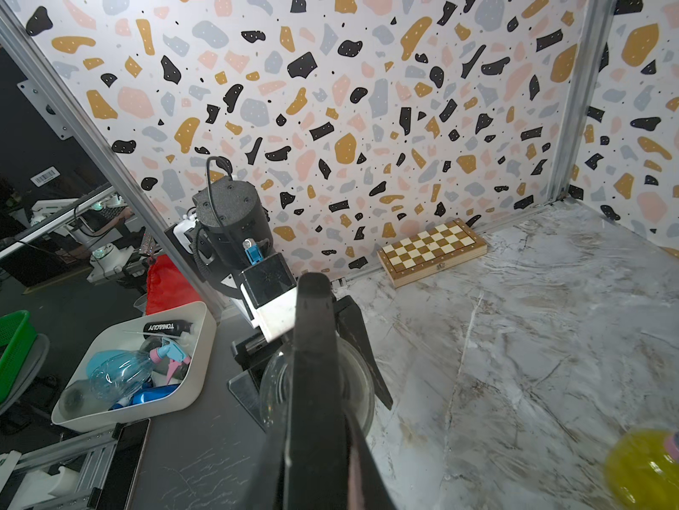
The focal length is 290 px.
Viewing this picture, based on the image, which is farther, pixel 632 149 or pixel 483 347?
pixel 632 149

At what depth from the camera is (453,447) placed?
1.571 feet

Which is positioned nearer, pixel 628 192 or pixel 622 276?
pixel 622 276

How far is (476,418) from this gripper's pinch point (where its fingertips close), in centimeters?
51.2

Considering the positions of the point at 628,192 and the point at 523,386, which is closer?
the point at 523,386

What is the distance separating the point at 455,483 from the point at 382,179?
22.90 inches

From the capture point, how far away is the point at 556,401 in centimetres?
49.4

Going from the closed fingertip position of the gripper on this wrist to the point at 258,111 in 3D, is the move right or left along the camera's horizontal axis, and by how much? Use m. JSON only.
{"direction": "left", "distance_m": 0.166}

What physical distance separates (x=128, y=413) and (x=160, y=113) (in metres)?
0.60

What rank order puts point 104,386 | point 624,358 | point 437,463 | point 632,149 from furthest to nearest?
point 632,149
point 104,386
point 624,358
point 437,463

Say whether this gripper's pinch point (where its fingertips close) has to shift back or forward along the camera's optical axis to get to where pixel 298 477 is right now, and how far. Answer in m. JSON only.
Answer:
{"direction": "back", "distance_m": 0.037}

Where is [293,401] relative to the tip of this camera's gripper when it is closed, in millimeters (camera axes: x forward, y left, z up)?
(-24, 4, 16)

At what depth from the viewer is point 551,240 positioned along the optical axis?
2.386 ft

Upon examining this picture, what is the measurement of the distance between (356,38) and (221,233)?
514 millimetres

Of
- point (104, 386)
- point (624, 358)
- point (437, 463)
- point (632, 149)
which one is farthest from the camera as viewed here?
point (632, 149)

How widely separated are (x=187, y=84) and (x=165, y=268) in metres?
0.48

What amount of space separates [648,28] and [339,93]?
559 mm

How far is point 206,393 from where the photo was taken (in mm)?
642

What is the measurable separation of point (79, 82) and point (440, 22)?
695mm

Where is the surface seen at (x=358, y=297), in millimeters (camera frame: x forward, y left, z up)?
(747, -46, -102)

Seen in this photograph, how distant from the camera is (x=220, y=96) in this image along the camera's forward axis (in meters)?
0.56

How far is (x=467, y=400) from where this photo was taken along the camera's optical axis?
1.720 ft

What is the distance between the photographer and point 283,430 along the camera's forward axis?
6.8 centimetres

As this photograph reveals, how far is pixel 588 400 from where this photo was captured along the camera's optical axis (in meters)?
0.49

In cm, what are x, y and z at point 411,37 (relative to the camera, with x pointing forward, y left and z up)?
(58.3, -14.1, 40.5)

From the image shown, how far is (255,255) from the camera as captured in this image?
20.0 centimetres

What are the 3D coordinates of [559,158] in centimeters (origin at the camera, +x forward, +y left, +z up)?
(79.4, -56.5, 23.4)
